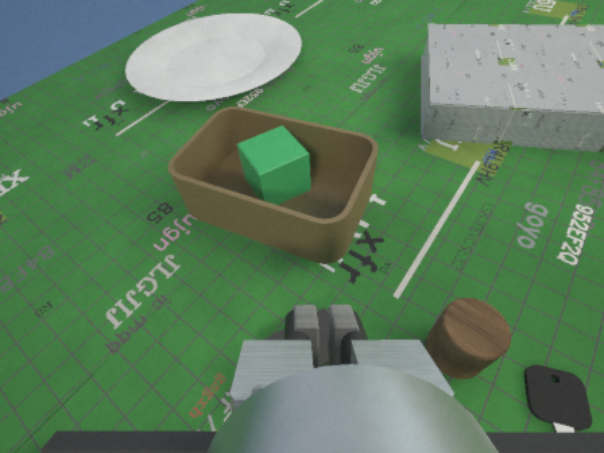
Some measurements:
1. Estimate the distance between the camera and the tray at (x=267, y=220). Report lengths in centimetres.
21.6
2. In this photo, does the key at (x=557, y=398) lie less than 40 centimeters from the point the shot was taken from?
yes
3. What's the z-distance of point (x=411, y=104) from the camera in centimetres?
33.0
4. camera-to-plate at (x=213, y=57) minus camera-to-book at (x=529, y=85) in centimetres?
12.5
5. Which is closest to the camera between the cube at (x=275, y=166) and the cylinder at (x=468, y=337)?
cylinder
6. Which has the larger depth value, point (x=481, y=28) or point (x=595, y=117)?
point (x=481, y=28)
